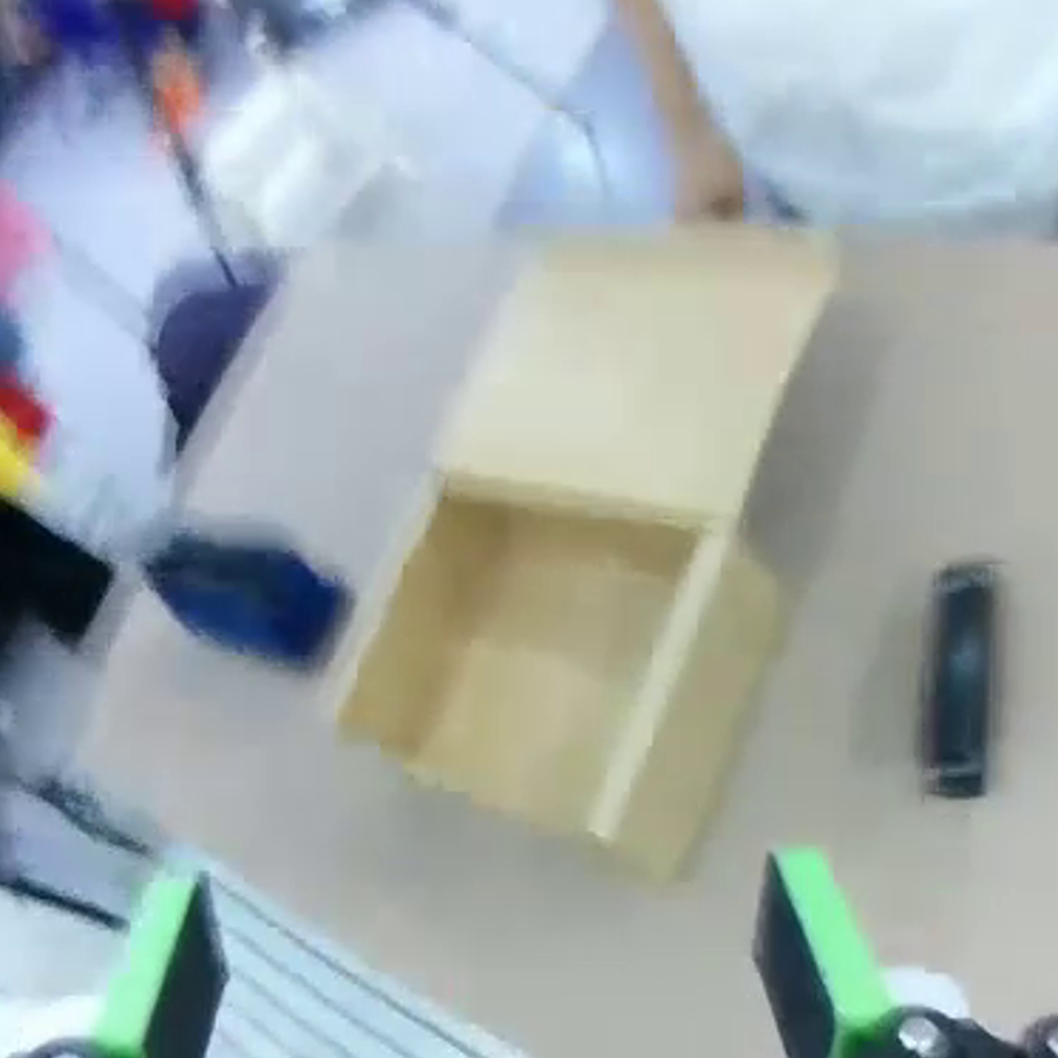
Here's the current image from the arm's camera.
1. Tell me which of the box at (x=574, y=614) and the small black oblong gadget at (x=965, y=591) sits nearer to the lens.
small black oblong gadget
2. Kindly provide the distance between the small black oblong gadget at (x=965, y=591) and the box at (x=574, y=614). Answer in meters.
0.269
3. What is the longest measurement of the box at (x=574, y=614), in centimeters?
40.4
